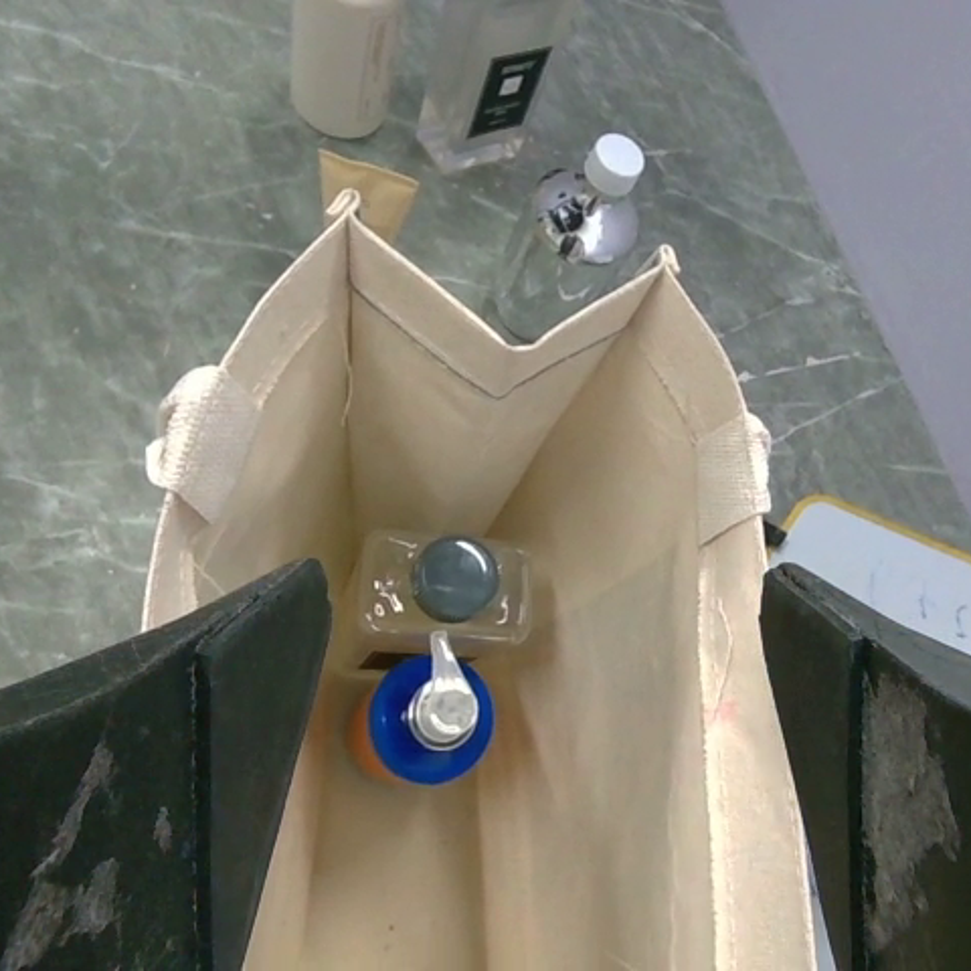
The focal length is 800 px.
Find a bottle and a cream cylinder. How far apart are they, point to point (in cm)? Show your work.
Bottle: at (494, 45), depth ≈ 50.6 cm
Cream cylinder: at (342, 39), depth ≈ 51.0 cm
Difference in the image plane ≈ 9.9 cm
Depth difference = 51.0 - 50.6 = 0.4 cm
Distance = √(difference in the image plane² + depth difference²) = √(9.9² + 0.4²) = 9.9 cm
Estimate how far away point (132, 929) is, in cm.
8.1
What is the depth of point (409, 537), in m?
0.34
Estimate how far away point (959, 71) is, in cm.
60.2
